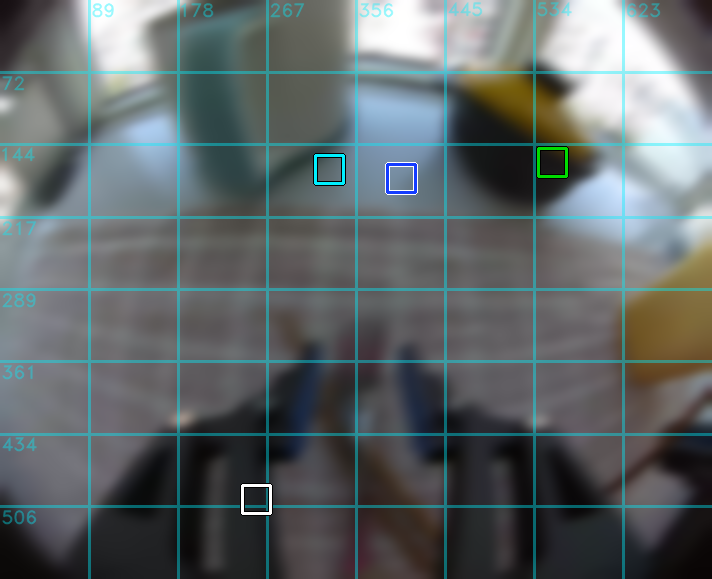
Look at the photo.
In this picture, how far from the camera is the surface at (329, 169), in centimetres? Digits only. 21.3
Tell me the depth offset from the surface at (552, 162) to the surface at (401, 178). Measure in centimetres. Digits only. 6.4
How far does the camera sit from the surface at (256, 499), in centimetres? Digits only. 4.3
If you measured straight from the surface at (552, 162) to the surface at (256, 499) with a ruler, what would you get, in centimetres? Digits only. 24.1
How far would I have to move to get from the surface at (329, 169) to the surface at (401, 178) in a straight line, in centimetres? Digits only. 6.0
